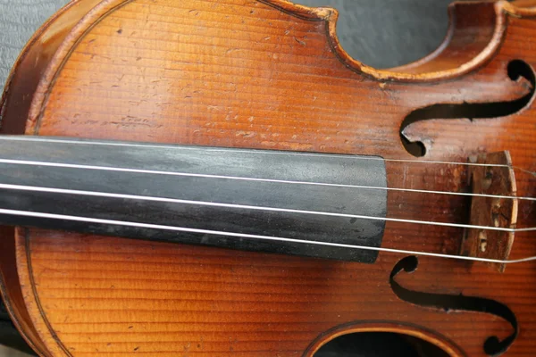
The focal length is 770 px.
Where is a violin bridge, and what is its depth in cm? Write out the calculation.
Location: (491, 208)
Opposite edges: (489, 264), (495, 153)
Size in the image = √((495 − 489)² + (264 − 153)²) = 111 px
Actual size ≈ 4.0 cm
Distance from the camera = focal length × actual size / size in the image = 770 × 4.0 / 111 = 27.7 cm
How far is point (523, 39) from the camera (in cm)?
29.7
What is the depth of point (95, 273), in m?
0.250
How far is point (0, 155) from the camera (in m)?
0.232
